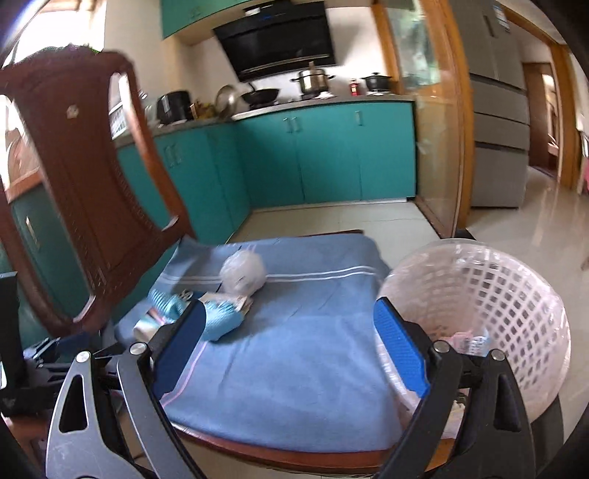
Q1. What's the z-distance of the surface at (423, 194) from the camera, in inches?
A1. 52.7 inches

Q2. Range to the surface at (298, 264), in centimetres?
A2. 39.2 centimetres

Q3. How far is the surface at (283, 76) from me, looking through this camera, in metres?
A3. 1.550 metres

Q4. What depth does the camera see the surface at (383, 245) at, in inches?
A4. 45.2 inches

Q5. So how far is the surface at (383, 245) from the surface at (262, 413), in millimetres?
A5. 1113 millimetres

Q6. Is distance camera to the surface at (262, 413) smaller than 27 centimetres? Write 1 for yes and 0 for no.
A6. 1

